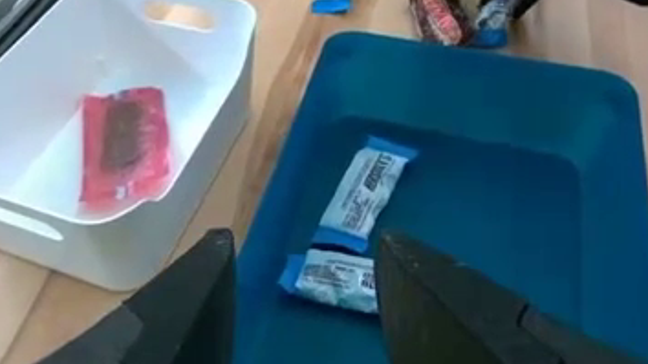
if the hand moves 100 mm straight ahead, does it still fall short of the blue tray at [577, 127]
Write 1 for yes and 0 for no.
1
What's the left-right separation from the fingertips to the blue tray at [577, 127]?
Close to 19.5 cm to the right.
